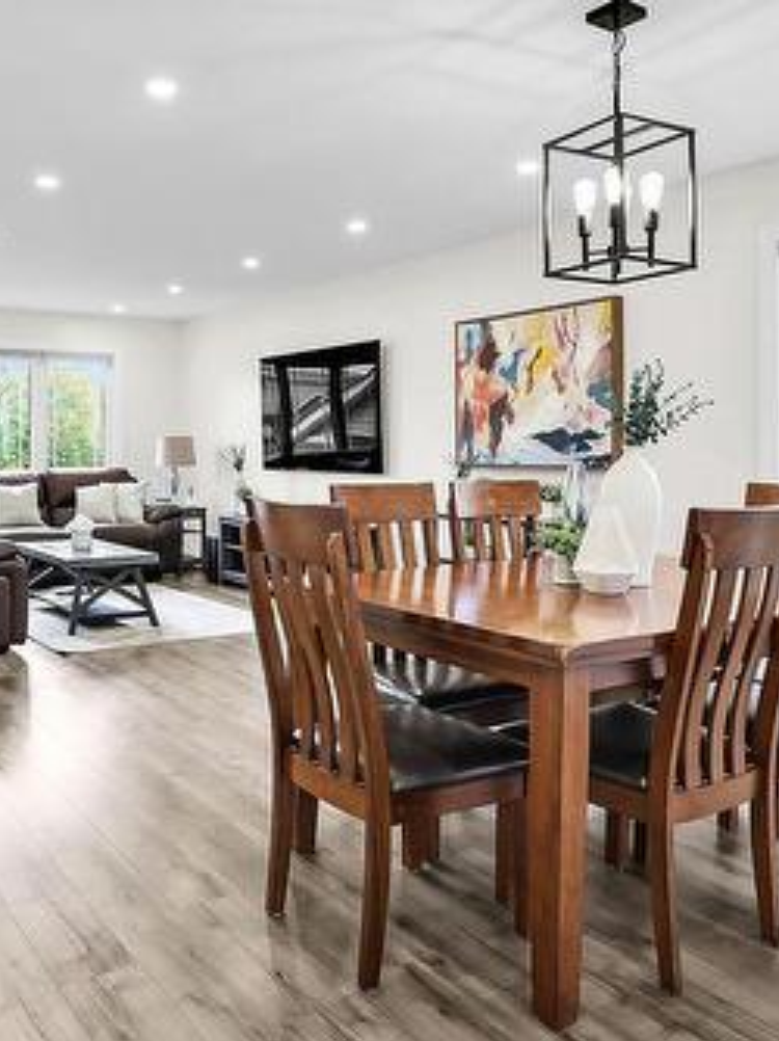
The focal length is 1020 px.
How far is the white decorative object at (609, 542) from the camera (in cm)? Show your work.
Opposite edges: (603, 501), (603, 595)
True span ≈ 24.0 cm
Span in the image = 595 - 501 = 94 px
Distance from the camera = focal length * true span / span in the image = 1020 * 24.0 / 94 = 260.4 cm
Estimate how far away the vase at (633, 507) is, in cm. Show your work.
Opposite edges: (611, 467), (651, 582)
True span ≈ 31.8 cm
Span in the image = sqrt((651 - 611)^2 + (582 - 467)^2) = 122 px
Distance from the camera = focal length * true span / span in the image = 1020 * 31.8 / 122 = 265.9 cm
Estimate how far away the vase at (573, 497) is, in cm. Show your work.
Opposite edges: (576, 458), (576, 527)
True span ≈ 18.9 cm
Span in the image = 527 - 458 = 69 px
Distance from the camera = focal length * true span / span in the image = 1020 * 18.9 / 69 = 279.4 cm
